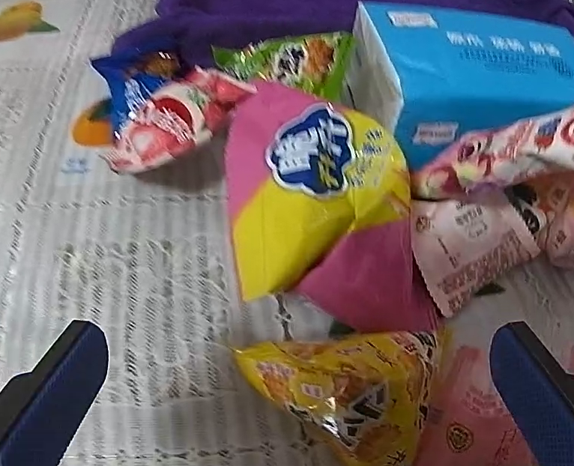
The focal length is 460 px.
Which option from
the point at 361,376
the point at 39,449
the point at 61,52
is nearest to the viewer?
the point at 39,449

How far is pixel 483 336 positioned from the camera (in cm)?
18.7

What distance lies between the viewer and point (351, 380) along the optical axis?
0.112m

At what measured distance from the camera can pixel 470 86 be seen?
7.80 inches

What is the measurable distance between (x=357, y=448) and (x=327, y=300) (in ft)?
0.192

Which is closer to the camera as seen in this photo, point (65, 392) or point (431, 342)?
point (65, 392)

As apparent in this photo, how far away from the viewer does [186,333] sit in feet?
0.592

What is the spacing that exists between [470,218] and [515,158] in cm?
4.8

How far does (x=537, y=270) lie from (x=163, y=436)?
0.189 meters

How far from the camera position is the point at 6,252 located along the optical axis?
0.193 meters

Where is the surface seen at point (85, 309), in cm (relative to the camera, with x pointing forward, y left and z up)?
(18.3, 8.6, -3.4)

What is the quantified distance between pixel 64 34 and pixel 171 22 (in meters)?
0.115

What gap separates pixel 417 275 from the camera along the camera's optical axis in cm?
19.1

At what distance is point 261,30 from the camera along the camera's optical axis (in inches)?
9.89

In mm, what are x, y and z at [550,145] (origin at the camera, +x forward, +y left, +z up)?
(141, -92, 29)

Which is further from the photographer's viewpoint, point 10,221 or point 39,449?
point 10,221

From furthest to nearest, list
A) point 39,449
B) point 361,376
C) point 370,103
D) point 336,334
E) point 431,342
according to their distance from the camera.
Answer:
point 370,103, point 336,334, point 431,342, point 361,376, point 39,449

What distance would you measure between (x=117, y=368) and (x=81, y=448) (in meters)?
0.036

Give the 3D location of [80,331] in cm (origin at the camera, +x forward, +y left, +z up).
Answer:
(10.0, 4.9, -2.4)

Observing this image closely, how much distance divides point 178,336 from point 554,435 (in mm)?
142

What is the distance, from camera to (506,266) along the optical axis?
0.200 meters

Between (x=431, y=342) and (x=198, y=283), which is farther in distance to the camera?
(x=198, y=283)

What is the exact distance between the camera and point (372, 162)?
0.550ft
